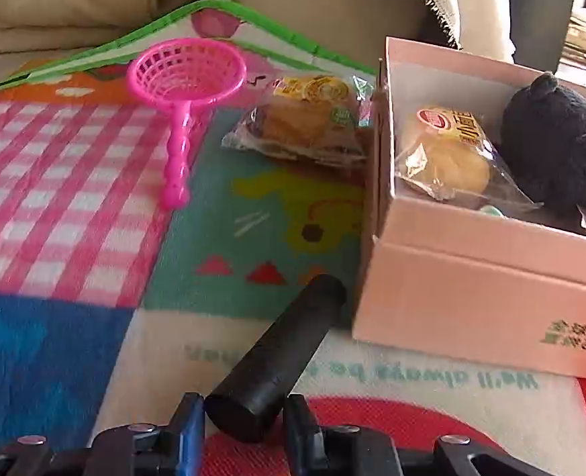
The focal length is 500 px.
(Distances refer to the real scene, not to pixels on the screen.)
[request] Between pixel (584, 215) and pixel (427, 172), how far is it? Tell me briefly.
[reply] 9.1 cm or so.
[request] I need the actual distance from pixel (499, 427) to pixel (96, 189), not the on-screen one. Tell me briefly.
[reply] Around 23.6 cm, point to point.
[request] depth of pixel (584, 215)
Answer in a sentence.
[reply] I'd say 23.9 cm.
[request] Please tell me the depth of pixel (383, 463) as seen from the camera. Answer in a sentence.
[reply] Its depth is about 8.1 cm.
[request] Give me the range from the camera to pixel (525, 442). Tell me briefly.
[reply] Somewhere near 16.6 cm.
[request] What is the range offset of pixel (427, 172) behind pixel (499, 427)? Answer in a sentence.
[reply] Pixel (427, 172) is farther by 7.9 cm.
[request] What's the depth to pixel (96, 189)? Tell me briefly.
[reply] Around 26.8 cm.
